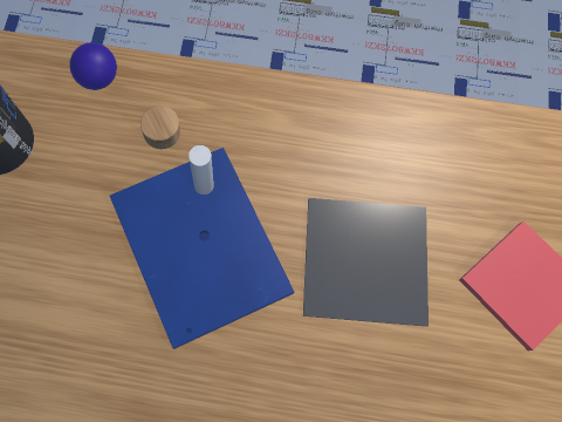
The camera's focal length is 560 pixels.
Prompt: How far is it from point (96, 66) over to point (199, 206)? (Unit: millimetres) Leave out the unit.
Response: 156

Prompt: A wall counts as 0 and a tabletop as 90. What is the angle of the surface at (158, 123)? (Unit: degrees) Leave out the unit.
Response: 90

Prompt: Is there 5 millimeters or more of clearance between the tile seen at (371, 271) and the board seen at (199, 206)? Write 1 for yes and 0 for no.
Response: 1

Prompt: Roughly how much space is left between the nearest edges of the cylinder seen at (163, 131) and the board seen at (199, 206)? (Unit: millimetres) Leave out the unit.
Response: 24

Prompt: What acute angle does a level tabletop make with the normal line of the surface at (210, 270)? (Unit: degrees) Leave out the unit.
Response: 90

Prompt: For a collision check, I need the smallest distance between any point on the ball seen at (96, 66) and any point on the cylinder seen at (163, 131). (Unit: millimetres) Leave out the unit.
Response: 46

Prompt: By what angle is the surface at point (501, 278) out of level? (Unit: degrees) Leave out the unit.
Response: 0

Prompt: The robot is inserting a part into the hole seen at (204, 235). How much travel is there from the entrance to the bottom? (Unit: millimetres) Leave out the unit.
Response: 7

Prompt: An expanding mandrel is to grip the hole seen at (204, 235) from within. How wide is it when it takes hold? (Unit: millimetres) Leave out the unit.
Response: 9

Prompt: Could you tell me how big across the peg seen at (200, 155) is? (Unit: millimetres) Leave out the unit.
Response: 17

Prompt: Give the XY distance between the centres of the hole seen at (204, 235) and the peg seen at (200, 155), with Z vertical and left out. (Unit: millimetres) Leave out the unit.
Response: 46

